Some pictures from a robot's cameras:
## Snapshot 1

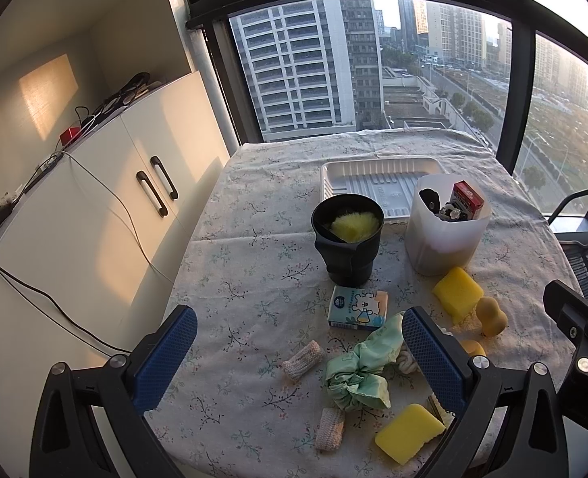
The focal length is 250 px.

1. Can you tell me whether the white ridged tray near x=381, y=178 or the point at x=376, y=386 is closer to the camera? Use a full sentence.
Comparing the white ridged tray near x=381, y=178 with the point at x=376, y=386, the nearer to the camera is the point at x=376, y=386.
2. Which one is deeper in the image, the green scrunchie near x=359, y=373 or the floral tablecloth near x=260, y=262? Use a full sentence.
Of the floral tablecloth near x=260, y=262 and the green scrunchie near x=359, y=373, the one farther from the camera is the floral tablecloth.
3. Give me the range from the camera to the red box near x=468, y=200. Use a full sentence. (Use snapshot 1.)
The red box near x=468, y=200 has a depth from the camera of 0.284 m.
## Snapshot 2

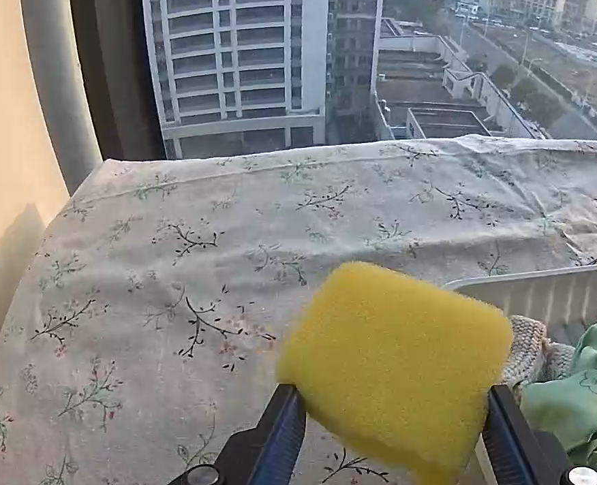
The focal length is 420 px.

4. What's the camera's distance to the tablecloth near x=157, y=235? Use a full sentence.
The estimated depth of the tablecloth near x=157, y=235 from the camera is 0.305 m.
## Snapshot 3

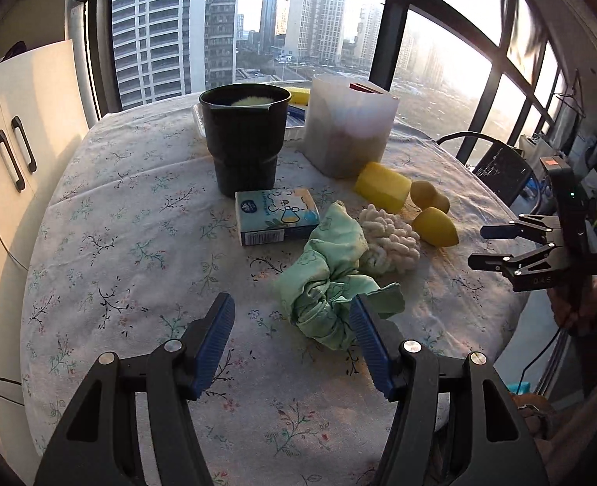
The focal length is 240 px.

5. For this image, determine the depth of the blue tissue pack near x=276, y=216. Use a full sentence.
In this image, the depth of the blue tissue pack near x=276, y=216 is roughly 0.214 m.
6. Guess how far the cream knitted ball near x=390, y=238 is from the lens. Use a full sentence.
The distance between the lens and the cream knitted ball near x=390, y=238 is 0.202 m.
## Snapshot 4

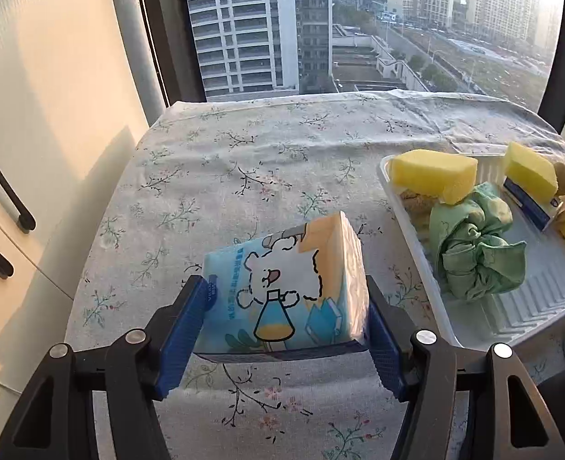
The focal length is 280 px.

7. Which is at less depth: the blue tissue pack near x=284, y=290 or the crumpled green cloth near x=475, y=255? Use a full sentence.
In the comparison between the blue tissue pack near x=284, y=290 and the crumpled green cloth near x=475, y=255, the closer to the camera is the blue tissue pack.
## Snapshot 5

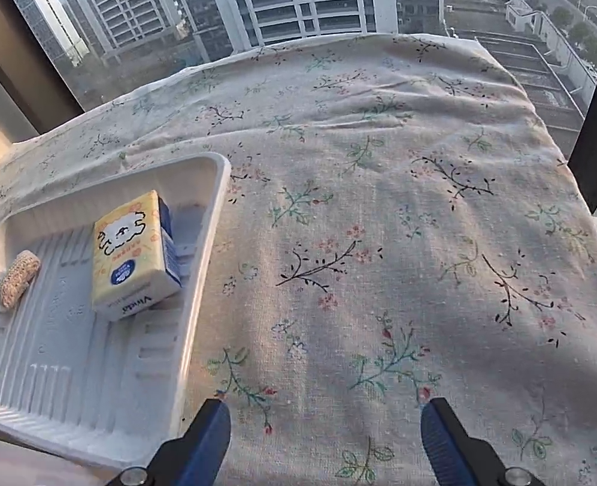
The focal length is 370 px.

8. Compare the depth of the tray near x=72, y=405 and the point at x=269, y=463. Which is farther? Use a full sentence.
Of the tray near x=72, y=405 and the point at x=269, y=463, the one with the larger depth is the tray near x=72, y=405.
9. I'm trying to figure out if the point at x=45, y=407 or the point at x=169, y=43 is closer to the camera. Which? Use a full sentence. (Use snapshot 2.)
Of the point at x=45, y=407 and the point at x=169, y=43, the lower depth value goes to the point at x=45, y=407.
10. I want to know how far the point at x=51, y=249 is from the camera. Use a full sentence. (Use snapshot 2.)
The depth of the point at x=51, y=249 is 0.304 m.
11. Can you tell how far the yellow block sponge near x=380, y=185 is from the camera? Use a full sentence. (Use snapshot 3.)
Seen from the camera, the yellow block sponge near x=380, y=185 lies at a depth of 0.272 m.
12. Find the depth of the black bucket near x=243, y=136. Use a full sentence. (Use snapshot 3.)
The black bucket near x=243, y=136 lies at roughly 0.186 m from the camera.
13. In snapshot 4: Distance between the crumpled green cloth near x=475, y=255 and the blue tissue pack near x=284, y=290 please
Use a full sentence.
The Euclidean distance from the crumpled green cloth near x=475, y=255 to the blue tissue pack near x=284, y=290 measures 0.143 m.
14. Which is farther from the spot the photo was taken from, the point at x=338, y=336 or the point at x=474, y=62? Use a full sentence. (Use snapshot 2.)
Comparing the point at x=338, y=336 with the point at x=474, y=62, the object at greater depth is the point at x=474, y=62.
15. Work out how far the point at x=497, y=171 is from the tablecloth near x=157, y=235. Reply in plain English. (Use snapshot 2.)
Straight-line distance, the point at x=497, y=171 to the tablecloth near x=157, y=235: 0.296 m.
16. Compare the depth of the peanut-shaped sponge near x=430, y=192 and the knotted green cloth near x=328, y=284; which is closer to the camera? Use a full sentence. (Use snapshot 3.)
Of the peanut-shaped sponge near x=430, y=192 and the knotted green cloth near x=328, y=284, the lower depth value goes to the knotted green cloth.
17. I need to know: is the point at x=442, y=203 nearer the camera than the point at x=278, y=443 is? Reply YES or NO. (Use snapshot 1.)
NO
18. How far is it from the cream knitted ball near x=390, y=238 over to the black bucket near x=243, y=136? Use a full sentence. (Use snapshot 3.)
The distance separating the cream knitted ball near x=390, y=238 and the black bucket near x=243, y=136 is roughly 0.155 m.
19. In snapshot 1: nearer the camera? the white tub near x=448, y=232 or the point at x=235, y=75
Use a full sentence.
When the white tub near x=448, y=232 and the point at x=235, y=75 are compared by distance to the camera, the closer is the white tub near x=448, y=232.
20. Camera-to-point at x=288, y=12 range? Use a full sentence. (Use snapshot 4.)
The depth of the point at x=288, y=12 is 0.505 m.
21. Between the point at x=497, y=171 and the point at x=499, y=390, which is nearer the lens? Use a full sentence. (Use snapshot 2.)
Out of the point at x=499, y=390 and the point at x=497, y=171, closest to the camera is the point at x=499, y=390.
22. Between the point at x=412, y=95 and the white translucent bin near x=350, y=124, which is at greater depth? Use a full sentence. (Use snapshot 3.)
As for the point at x=412, y=95 and the white translucent bin near x=350, y=124, the farther away is the point at x=412, y=95.
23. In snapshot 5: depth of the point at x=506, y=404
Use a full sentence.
Measured from the camera, the point at x=506, y=404 is 0.137 m away.
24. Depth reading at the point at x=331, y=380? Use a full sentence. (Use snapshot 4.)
Judging by eye, the point at x=331, y=380 is 0.160 m from the camera.
